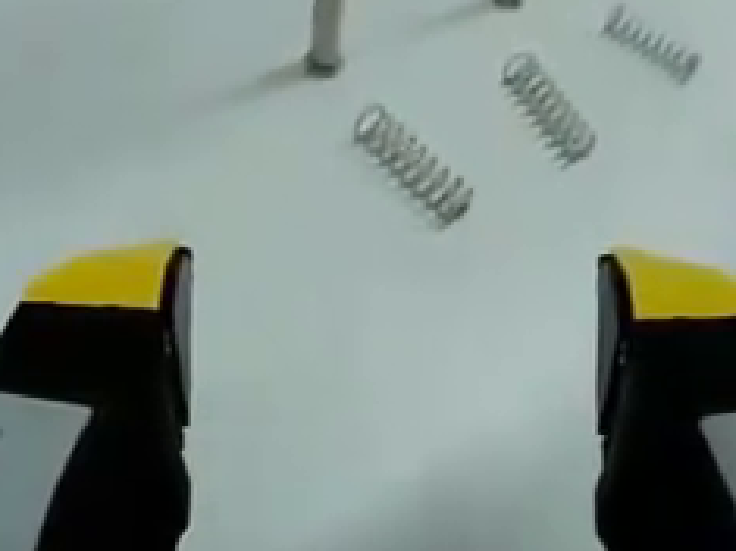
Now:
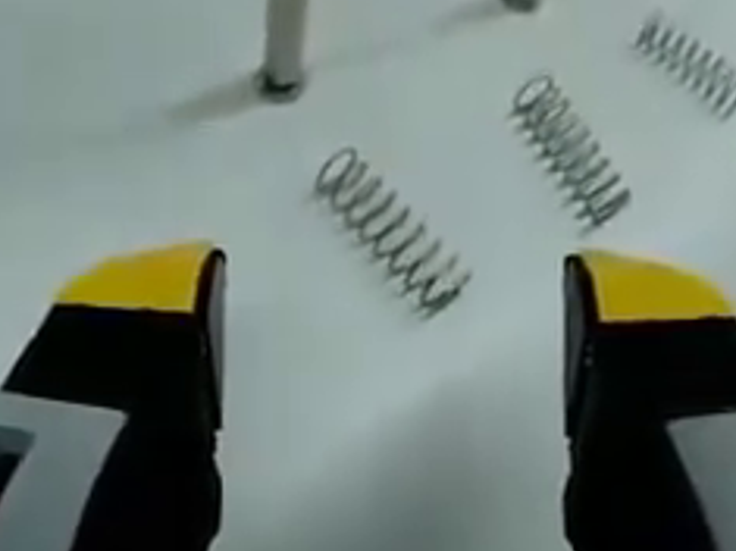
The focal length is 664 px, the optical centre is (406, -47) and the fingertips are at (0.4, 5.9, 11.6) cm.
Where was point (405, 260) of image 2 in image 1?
[424, 185]
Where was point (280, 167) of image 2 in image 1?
[322, 127]
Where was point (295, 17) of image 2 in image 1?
[336, 12]
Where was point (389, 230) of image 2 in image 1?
[412, 164]
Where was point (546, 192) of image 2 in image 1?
[531, 138]
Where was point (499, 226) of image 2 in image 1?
[495, 161]
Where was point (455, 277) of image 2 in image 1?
[462, 193]
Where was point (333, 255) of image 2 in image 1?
[367, 185]
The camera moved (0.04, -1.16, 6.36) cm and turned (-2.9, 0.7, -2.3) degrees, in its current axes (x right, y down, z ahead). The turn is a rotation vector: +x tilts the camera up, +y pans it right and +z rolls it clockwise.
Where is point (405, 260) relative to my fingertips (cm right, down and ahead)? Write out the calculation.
Match in image 1: (424, 185)
Lens distortion: too large to triangulate
Depth by eye ≈ 16.9 cm
Right of the camera ≈ 0.0 cm
Down from the camera ≈ 8.4 cm
Offset = (right, down, depth) - fingertips = (0.0, 8.4, 16.9) - (0.4, 5.9, 11.6) = (-0.4, 2.5, 5.3) cm
Would the fingertips close on that exact spot? no
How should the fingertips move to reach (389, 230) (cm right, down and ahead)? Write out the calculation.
Match in image 1: (412, 164)
Lens distortion: large, but it mostly cancels out here
Corrected for the turn = (412, 164) rotated by (2.9, -0.7, 2.3) degrees = (396, 127)
Disparity in y = 127 - 230 = -103 px
Pixels from centre = 127 - (-47) = 174 px
Depth = (focal length * move down - pixels from centre * move ahead) / disparity = (664 * (-1.16) - 174 * 6.36) / (-103) = (-770.24 - 1106.64) / (-103) = -1876.88 / (-103) = 18.2 cm
Right of the camera ≈ -0.5 cm
Down from the camera ≈ 8.1 cm
Offset = (right, down, depth) - fingertips = (-0.5, 8.1, 18.2) - (0.4, 5.9, 11.6) = (-0.9, 2.2, 6.6) cm
Would the fingertips close on that exact spot? no
